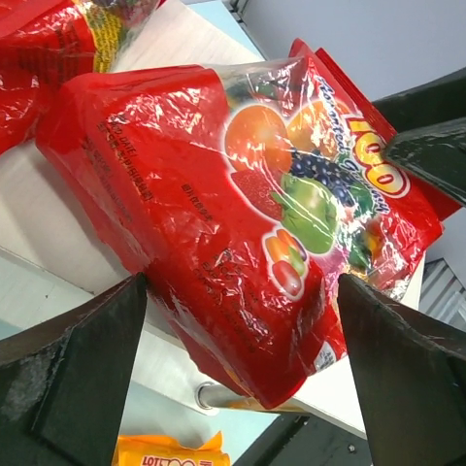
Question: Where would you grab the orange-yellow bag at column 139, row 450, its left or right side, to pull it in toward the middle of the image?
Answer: Right

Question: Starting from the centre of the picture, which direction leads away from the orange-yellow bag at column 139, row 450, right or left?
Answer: Right

